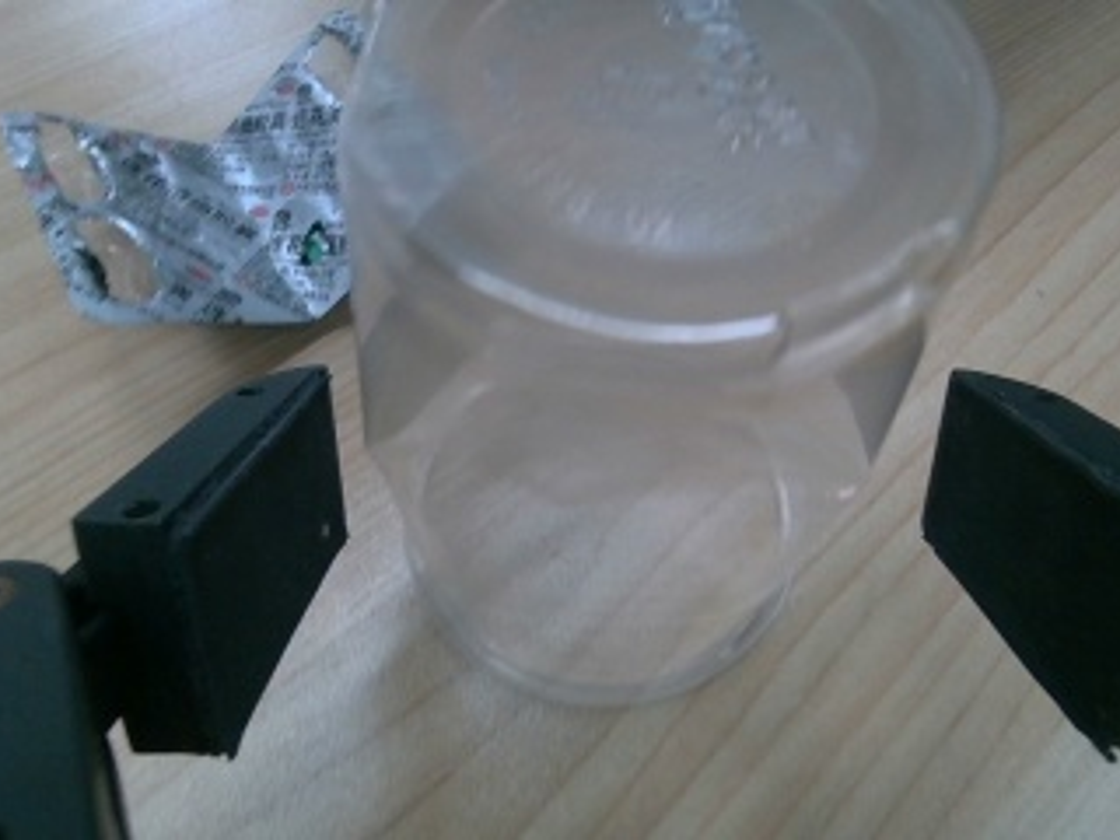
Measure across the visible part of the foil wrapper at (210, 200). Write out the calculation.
Actual span: about 5.4 cm
Endpoints: (49, 250), (333, 163)
Apparent span = sqrt((333 - 49)^2 + (250 - 163)^2) = 297 px
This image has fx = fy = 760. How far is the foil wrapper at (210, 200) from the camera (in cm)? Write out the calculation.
Depth = focal length * actual span / apparent span = 760 * 5.4 / 297 = 13.8 cm
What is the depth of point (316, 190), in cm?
15.5
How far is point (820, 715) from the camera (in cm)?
12.3
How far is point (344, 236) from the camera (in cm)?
14.8
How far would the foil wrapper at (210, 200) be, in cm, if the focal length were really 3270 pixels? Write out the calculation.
Depth = focal length * actual span / apparent span = 3270 * 5.4 / 297 = 59.5 cm
